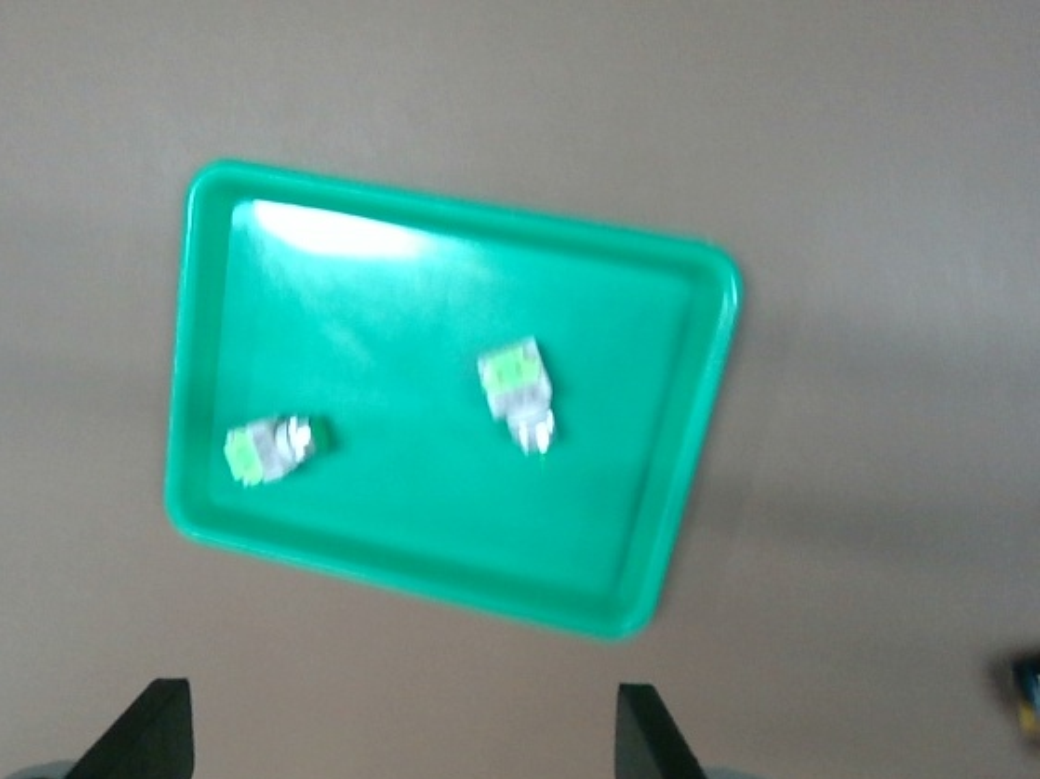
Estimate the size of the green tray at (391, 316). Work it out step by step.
Real span ≈ 33.6 cm
Edges: (176, 351), (699, 449)
Span in the image = √((699 − 176)² + (449 − 351)²) = 532 px
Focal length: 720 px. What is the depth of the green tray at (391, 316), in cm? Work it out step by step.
Distance from the camera = focal length × real span / span in the image = 720 × 33.6 / 532 = 45.5 cm
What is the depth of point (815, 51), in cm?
39.2
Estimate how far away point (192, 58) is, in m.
0.442
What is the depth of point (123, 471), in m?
0.521
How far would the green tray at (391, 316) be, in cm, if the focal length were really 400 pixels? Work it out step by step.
Distance from the camera = focal length × real span / span in the image = 400 × 33.6 / 532 = 25.3 cm
